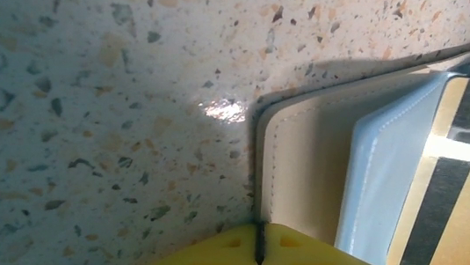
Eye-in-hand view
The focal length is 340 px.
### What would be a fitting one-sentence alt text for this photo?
A beige and light blue stitched item rests on a speckled surface near a robot's gripper.

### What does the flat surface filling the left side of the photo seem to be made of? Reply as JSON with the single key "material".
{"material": "terrazzo or speckled stone"}

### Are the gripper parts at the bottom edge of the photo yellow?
Yes, they are yellow.

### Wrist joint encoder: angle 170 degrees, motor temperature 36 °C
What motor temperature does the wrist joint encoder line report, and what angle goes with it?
The line reports a motor temperature of 36 °C and an angle of 170 degrees.

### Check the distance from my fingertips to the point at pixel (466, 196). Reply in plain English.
I estimate 86 millimetres.

